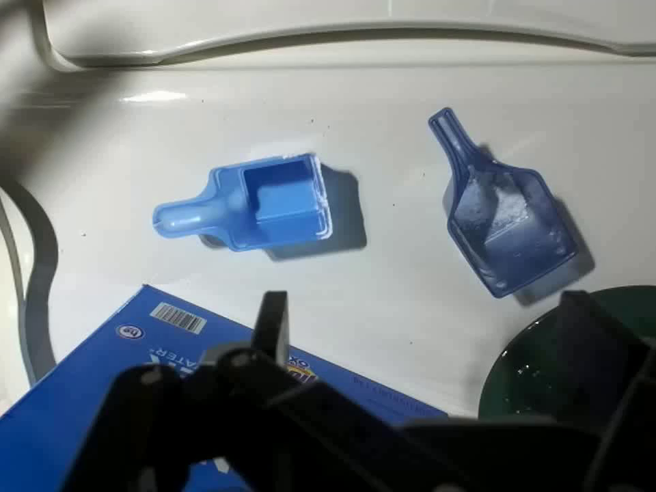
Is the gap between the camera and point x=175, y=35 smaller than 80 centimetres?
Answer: Yes.
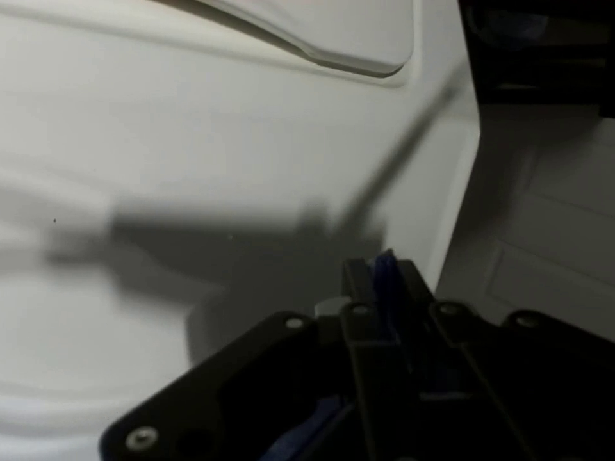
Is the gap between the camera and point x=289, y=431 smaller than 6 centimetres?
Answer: No.
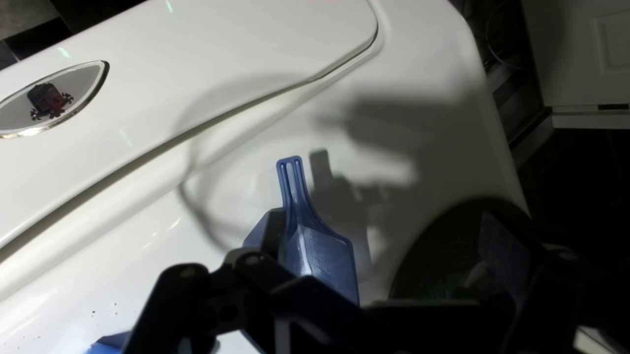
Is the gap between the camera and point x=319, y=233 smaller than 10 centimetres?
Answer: No.
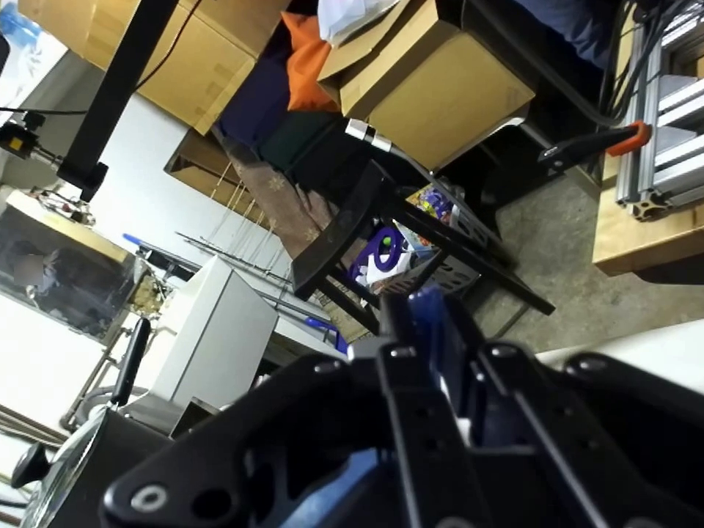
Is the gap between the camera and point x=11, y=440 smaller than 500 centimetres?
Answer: Yes.
